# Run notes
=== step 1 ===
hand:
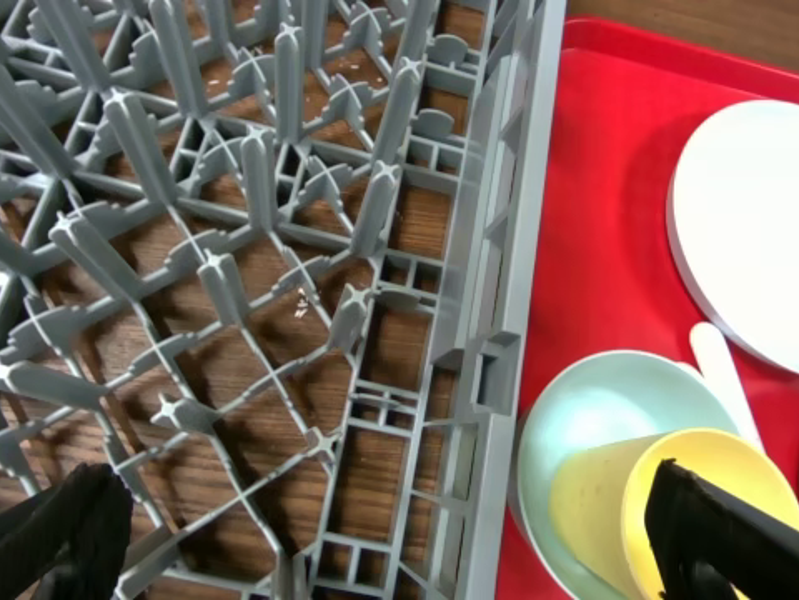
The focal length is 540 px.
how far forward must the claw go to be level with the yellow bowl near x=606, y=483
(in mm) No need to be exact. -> 90 millimetres
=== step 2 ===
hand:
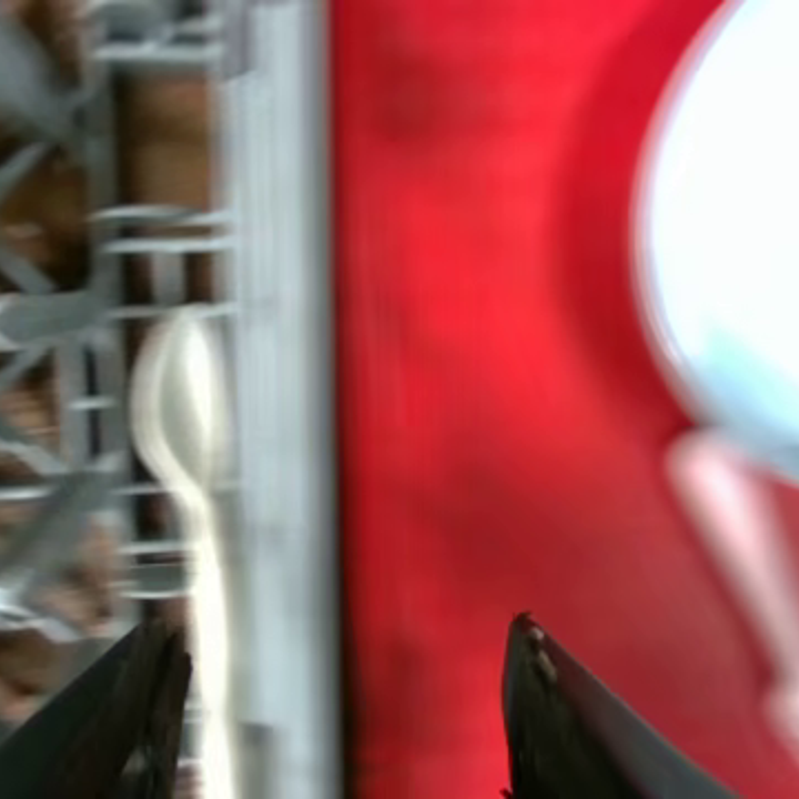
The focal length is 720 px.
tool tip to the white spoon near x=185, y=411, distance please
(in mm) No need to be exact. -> 136 millimetres
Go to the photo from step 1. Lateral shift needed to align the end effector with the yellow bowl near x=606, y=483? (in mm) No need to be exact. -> right by 87 millimetres
